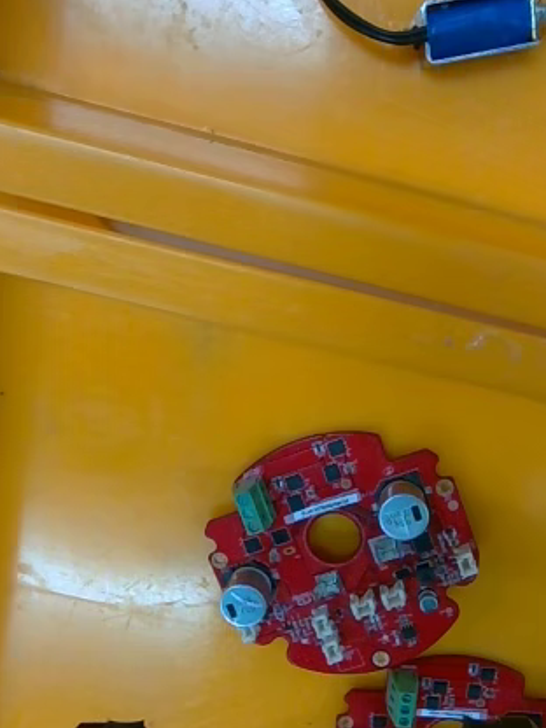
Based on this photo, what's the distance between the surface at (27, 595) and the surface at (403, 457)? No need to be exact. 16 cm
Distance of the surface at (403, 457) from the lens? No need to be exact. 23 cm
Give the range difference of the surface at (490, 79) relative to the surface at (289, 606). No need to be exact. -4 cm
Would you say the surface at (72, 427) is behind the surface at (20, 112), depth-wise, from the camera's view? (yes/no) yes
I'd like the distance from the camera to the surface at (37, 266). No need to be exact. 16 cm
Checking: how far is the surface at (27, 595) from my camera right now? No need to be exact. 27 cm
